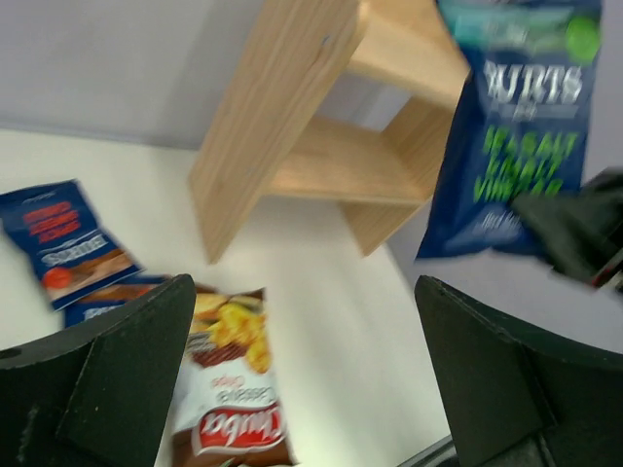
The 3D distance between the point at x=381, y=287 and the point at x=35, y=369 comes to 84.7 cm.
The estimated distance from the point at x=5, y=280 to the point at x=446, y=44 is 78.6 cm.
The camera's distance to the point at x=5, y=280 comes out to 49.7 cm.
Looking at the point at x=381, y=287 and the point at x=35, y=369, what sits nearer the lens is the point at x=35, y=369.
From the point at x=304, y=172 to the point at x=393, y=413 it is 46.5 cm.
